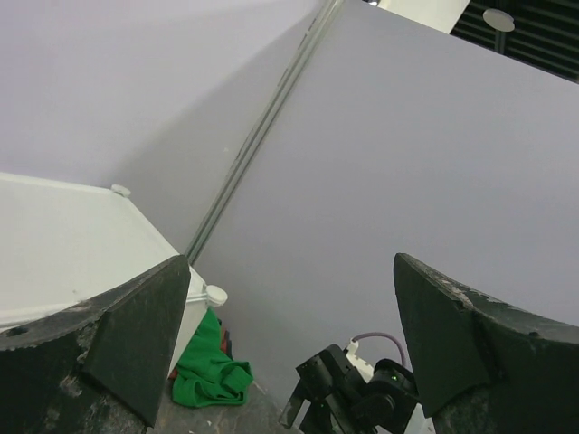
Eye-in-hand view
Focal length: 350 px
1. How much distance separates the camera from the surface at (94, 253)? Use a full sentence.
The surface at (94, 253) appears at a camera distance of 46.2 centimeters.
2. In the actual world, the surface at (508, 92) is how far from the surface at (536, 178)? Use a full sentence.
The Euclidean distance from the surface at (508, 92) to the surface at (536, 178) measures 18.5 centimeters.
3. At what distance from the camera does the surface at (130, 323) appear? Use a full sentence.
From the lens, the surface at (130, 323) is about 9.5 centimeters away.
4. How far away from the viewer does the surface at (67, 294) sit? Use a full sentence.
Relative to the camera, the surface at (67, 294) sits at a depth of 37.7 centimeters.
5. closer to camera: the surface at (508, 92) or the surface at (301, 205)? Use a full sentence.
The surface at (508, 92) and the surface at (301, 205) differ in depth, and the closer of them is the surface at (508, 92).
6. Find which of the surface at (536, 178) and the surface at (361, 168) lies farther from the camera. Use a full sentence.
Between the surface at (361, 168) and the surface at (536, 178), the one that lies farther from the camera is the surface at (361, 168).
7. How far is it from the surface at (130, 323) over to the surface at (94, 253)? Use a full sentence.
The Euclidean distance from the surface at (130, 323) to the surface at (94, 253) measures 42.8 centimeters.
